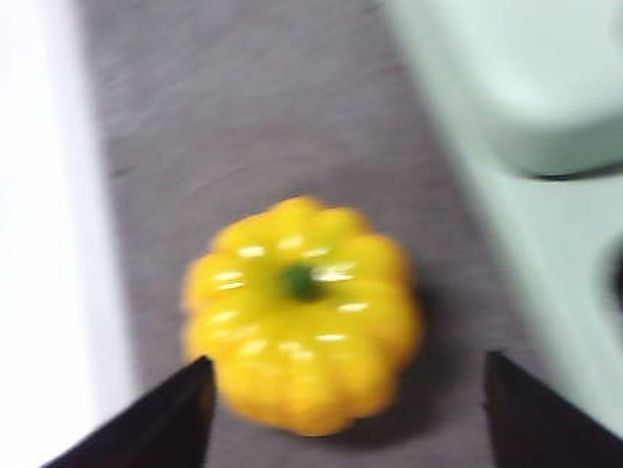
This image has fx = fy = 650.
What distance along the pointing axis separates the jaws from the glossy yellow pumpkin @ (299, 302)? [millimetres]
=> 87 millimetres.
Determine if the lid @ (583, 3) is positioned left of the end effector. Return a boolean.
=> False
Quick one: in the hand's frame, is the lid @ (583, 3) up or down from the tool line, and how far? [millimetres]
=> 60 millimetres up.
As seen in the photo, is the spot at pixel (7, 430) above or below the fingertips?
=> Below.
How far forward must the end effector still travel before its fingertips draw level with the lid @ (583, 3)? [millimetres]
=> 123 millimetres.
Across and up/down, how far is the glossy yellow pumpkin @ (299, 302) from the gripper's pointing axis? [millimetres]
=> 17 millimetres left, 32 millimetres down.
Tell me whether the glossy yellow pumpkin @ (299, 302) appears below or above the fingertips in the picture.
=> Above.
